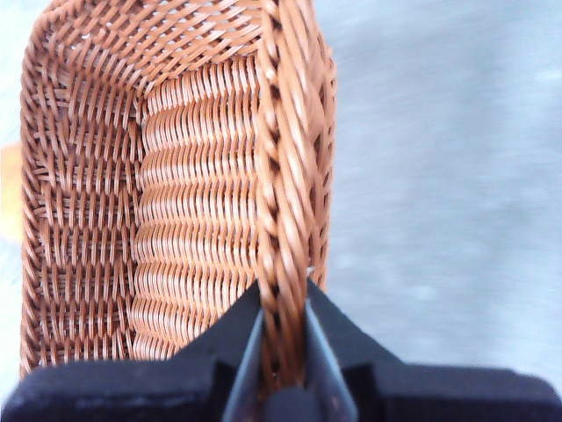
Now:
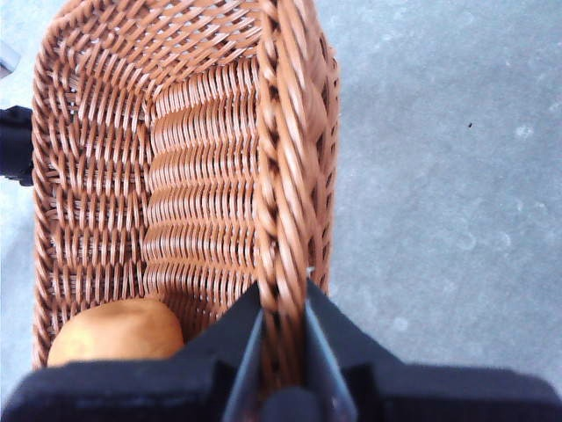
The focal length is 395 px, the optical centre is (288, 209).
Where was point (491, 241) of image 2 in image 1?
[517, 197]
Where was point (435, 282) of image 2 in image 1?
[460, 245]
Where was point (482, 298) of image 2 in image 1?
[511, 259]
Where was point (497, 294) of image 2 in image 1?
[526, 253]
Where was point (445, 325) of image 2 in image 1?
[473, 290]
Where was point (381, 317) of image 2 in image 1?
[403, 287]
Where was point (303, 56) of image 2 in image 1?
moved
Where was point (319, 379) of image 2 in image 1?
on the gripper
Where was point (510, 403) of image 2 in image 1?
on the gripper
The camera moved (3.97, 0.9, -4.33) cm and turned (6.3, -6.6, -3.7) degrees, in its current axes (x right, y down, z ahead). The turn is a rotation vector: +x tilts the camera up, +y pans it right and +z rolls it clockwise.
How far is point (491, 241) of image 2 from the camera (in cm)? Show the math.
Match in image 1: (517, 197)
Lens distortion: small
With the camera's turn undone = (517, 197) rotated by (-6.3, 6.6, 3.7) degrees = (583, 259)
Parallax in x = 583 - 491 = 92 px
Pixels from centre = 583 - 288 = 295 px
Depth = (focal length · move right - pixels from centre · move ahead) / parallax = (395 · 3.97 - 295 · (-4.33)) / 92 = (1568.15 - (-1277.35)) / 92 = 2845.5 / 92 = 30.9 cm
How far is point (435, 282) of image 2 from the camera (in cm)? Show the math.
Match in image 1: (460, 245)
Lens distortion: small
With the camera's turn undone = (460, 245) rotated by (-6.3, 6.6, 3.7) degrees = (517, 307)
Parallax in x = 517 - 435 = 82 px
Pixels from centre = 517 - 288 = 229 px
Depth = (focal length · move right - pixels from centre · move ahead) / parallax = (395 · 3.97 - 229 · (-4.33)) / 82 = (1568.15 - (-991.57)) / 82 = 2559.72 / 82 = 31.2 cm
